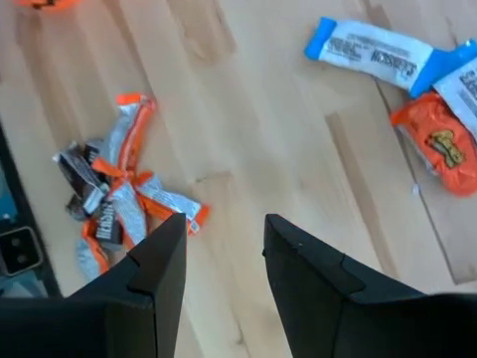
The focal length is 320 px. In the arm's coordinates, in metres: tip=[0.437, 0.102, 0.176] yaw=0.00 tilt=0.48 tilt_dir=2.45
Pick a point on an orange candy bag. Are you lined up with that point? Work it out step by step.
Orange candy bag: pixel (425, 119)
Spot straight below the gripper: (293, 188)
Gap right in the image ≈ 0.091 m
Gap up in the image ≈ 0.053 m
Image right, in the arm's axes = (cos(yaw), sin(yaw)) = (cos(0.00), sin(0.00)) = (1.000, 0.000)
Image up, in the arm's axes = (-sin(yaw), cos(yaw)) = (0.000, 1.000)
Move = gap right × image right + gap up × image up = 0.091 × (1.000, 0.000) + 0.053 × (0.000, 1.000) = (0.091, 0.053) m
Target = tip + move = (0.437, 0.102) + (0.091, 0.053) = (0.528, 0.155) m
Length of the move = √(0.091² + 0.053²) = 0.105 m
Lined up (within 0.02 m)? 0.105 ≥ 0.02, so no
